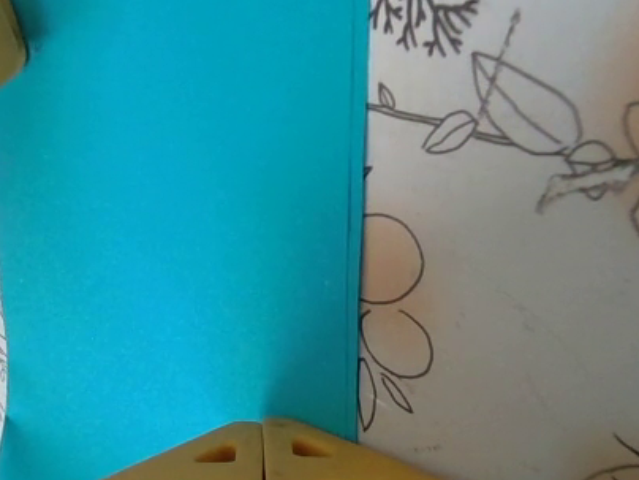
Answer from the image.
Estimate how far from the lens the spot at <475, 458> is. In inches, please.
2.8 inches.
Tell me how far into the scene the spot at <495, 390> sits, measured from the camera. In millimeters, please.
68 millimeters.
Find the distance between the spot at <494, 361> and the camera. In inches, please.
2.6 inches.
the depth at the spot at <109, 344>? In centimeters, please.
11.2 centimeters.
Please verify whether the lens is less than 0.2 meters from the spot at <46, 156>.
Yes.
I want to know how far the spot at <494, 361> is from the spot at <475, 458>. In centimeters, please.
1.3 centimeters.
